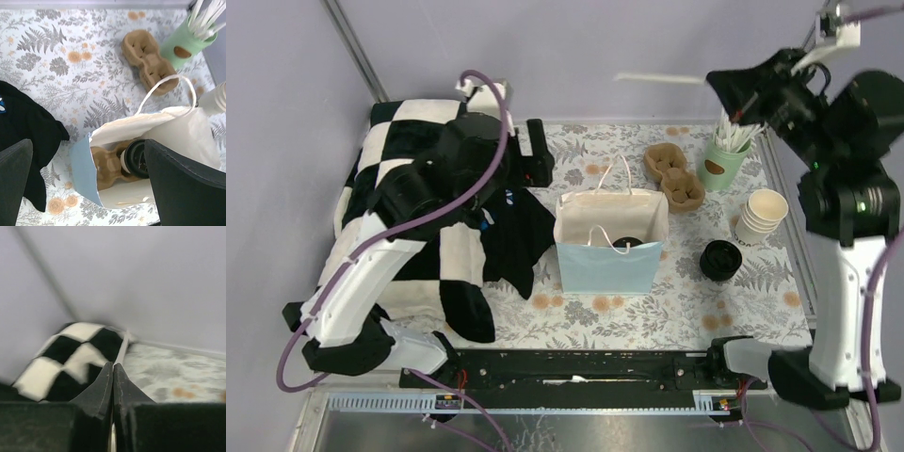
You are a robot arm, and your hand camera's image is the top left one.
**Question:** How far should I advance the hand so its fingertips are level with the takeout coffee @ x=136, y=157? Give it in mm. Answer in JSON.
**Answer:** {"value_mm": 134}

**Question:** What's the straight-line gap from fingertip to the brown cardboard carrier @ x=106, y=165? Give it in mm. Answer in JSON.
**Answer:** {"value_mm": 391}

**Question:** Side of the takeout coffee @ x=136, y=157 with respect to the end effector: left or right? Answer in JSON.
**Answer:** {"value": "right"}

